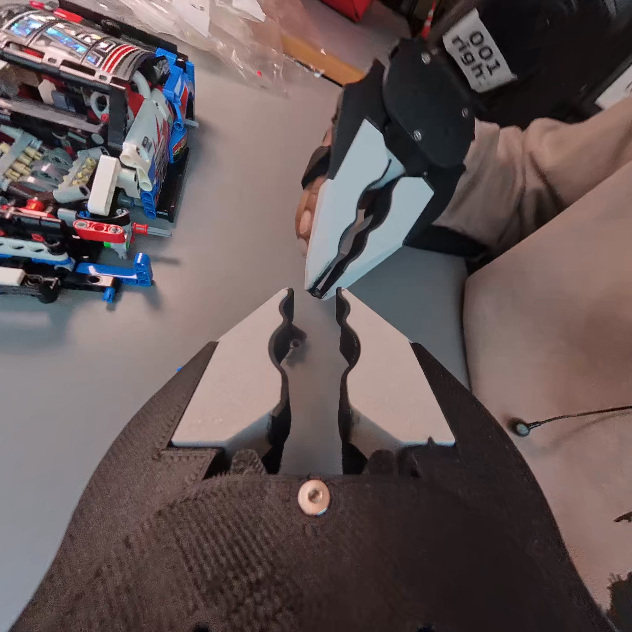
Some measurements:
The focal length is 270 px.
Query: Give me the depth of the point at (318, 354). Answer in mm.
Result: 196 mm
Query: How far is the point at (21, 365) from where the picture was taken? Answer in mm.
Result: 131 mm
Query: Say which is nearer to the lens: the point at (586, 391) or the point at (362, 325).
Result: the point at (362, 325)
Query: depth from camera for the point at (408, 382)
Answer in mm.
Result: 79 mm
